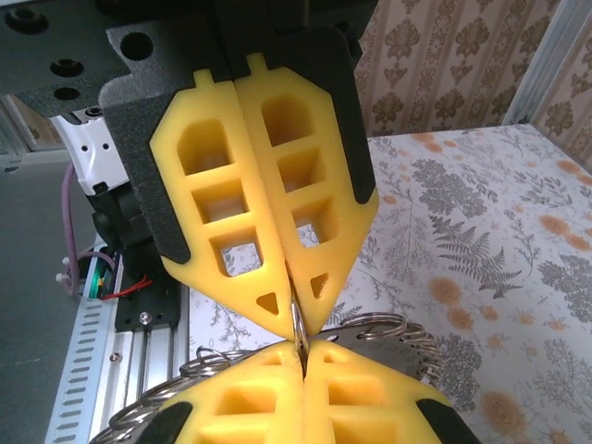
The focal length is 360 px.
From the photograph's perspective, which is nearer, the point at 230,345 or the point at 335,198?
the point at 335,198

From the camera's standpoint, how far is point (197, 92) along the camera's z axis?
0.073m

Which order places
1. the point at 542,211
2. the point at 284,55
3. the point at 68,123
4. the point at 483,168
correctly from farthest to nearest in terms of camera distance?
the point at 483,168, the point at 542,211, the point at 68,123, the point at 284,55

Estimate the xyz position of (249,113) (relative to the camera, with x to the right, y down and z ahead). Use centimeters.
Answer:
(-1.0, -2.3, 7.6)

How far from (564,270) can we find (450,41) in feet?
1.496

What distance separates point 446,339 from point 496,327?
2.61 inches

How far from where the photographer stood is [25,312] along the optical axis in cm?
42.6

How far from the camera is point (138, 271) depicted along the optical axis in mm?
444

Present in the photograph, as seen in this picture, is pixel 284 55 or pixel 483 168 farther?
pixel 483 168

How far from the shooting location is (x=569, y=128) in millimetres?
725

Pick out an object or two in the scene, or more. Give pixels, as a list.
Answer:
- chain (374, 323)

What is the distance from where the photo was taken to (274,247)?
0.081 metres

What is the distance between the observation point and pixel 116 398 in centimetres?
36.3

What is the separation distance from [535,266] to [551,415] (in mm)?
201

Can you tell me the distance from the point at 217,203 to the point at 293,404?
46 millimetres

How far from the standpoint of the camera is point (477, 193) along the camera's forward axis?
60.0 centimetres

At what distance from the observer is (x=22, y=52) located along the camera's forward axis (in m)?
0.075

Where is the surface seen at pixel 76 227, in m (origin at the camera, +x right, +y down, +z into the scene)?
(-0.327, 0.008, 0.526)
